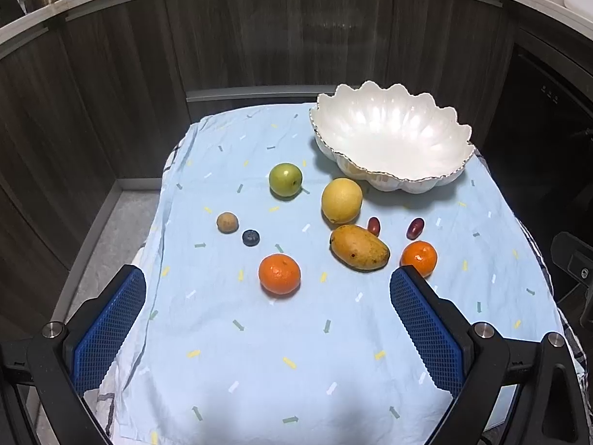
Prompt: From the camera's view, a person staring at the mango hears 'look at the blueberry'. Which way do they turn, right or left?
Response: left

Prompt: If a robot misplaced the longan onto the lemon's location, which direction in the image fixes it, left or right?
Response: left

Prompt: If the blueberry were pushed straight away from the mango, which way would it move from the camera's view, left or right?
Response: left

